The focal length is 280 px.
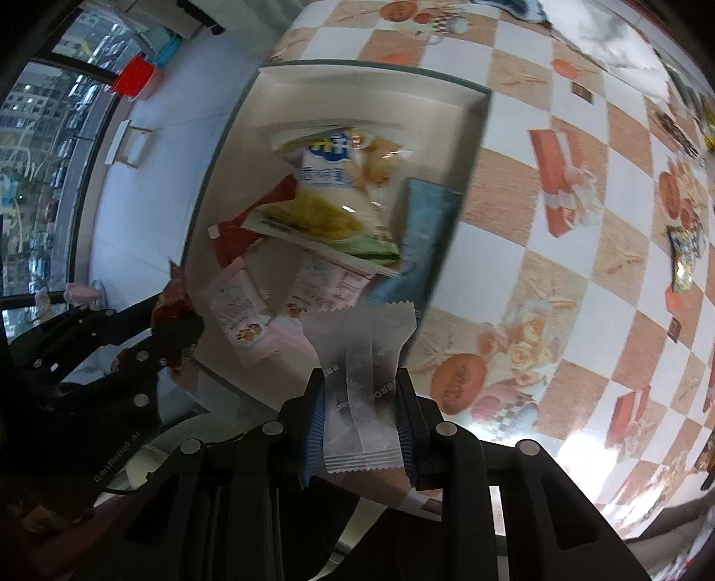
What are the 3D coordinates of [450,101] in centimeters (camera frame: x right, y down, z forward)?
(8.4, -18.9, 19.6)

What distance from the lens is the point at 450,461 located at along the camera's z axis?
63mm

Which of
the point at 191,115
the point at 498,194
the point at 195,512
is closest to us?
the point at 195,512

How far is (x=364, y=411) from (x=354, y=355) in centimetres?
2.4

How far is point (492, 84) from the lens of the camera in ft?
0.547

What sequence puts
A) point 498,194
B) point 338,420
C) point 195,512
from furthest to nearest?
point 498,194 > point 338,420 > point 195,512

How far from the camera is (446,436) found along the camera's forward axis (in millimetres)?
69

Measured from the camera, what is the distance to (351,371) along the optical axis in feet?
0.360

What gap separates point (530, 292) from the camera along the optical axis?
193mm

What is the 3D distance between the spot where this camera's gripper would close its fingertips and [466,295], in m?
0.122

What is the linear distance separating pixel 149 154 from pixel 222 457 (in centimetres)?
148.4

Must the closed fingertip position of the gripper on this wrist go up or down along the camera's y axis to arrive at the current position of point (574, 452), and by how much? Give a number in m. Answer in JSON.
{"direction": "down", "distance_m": 0.116}

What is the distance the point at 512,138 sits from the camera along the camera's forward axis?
178 mm

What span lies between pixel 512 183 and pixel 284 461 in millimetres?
238

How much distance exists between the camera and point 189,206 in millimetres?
811

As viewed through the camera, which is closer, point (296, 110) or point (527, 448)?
point (527, 448)

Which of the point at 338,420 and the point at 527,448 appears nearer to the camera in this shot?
the point at 527,448

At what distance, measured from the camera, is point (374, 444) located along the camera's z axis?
110 mm

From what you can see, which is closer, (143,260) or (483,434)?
(483,434)

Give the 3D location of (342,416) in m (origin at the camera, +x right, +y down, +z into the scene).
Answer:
(-0.007, 0.047, 0.110)

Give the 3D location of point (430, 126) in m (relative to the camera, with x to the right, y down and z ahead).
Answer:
(0.064, -0.161, 0.207)

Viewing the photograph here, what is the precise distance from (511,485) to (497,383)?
0.559 feet

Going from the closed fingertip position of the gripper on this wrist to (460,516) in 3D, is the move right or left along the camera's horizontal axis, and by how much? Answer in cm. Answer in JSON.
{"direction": "right", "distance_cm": 2.0}

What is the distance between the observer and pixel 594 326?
181mm

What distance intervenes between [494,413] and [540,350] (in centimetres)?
6.9

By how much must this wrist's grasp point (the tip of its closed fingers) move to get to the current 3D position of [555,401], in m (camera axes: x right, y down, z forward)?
(0.177, 0.051, 0.065)

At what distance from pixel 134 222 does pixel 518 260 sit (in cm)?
143.0
